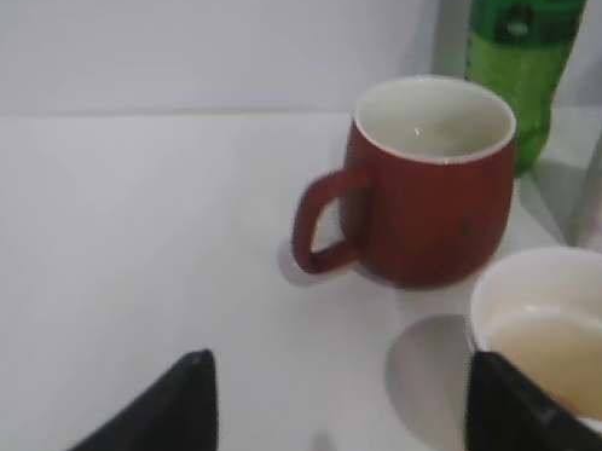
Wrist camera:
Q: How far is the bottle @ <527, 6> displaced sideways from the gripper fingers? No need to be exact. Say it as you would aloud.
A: Ten centimetres to the right.
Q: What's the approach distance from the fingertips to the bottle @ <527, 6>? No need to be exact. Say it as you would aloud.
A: Twenty-three centimetres.
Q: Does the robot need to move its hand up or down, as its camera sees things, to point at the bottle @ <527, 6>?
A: Up.
